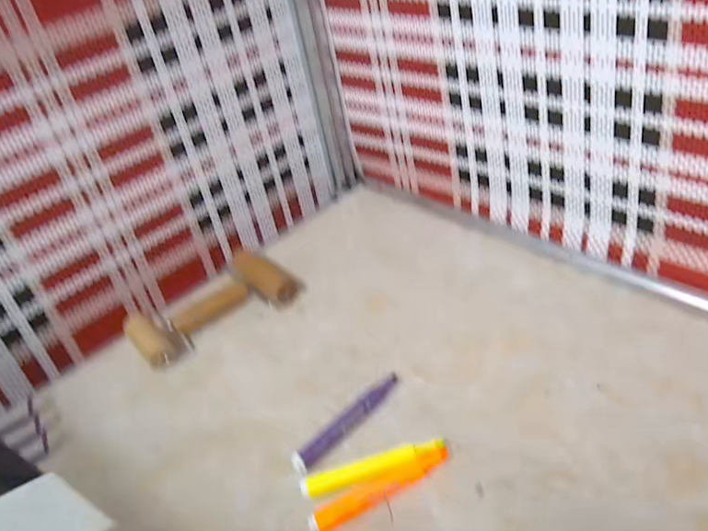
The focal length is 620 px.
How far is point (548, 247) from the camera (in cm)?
74.6
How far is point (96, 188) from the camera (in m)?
0.712
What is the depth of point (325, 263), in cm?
76.8
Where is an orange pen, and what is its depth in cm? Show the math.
Position in the image: (355, 502)
Endpoints: (311, 526), (447, 454)
Apparent size = √((447 − 311)² + (526 − 454)²) = 154 px
Actual size ≈ 12.2 cm
Distance = focal length × actual size ÷ apparent size = 620 × 12.2 ÷ 154 = 49.1 cm
